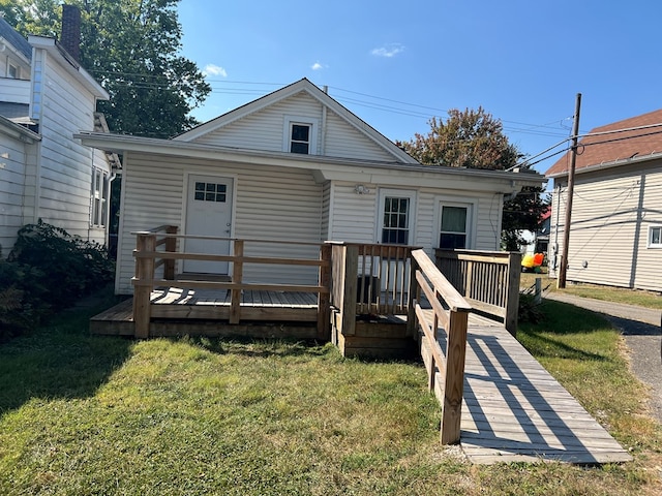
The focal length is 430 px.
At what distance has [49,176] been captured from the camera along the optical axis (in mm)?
8977

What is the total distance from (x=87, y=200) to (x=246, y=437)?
10.7 m

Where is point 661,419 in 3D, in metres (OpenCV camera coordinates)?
(3.05, 1.58, 3.93)

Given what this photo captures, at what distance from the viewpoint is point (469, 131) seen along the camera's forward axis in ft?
88.7

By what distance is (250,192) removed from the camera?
28.7 feet

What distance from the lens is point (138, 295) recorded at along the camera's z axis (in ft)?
18.6

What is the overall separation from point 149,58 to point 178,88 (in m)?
2.37

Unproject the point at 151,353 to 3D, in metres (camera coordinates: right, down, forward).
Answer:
(-2.11, 1.24, 5.01)

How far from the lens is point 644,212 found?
14.3m

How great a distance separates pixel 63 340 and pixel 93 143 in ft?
11.9

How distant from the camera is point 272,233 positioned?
29.2 ft

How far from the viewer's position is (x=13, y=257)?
7746 mm

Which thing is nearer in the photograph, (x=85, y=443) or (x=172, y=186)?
(x=85, y=443)

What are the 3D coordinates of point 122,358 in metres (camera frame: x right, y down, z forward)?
(-2.37, 1.25, 4.86)

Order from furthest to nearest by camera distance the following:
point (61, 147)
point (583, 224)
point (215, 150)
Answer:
point (583, 224) > point (61, 147) > point (215, 150)

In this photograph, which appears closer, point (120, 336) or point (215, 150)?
point (120, 336)

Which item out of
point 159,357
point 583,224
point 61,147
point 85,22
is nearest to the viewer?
point 159,357

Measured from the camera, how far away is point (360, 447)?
10.2 ft

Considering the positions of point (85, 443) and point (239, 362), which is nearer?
point (85, 443)

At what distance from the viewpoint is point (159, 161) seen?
8.30m

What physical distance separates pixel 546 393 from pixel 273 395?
8.57ft

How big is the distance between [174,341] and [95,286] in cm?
496

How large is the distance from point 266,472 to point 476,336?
11.8 feet
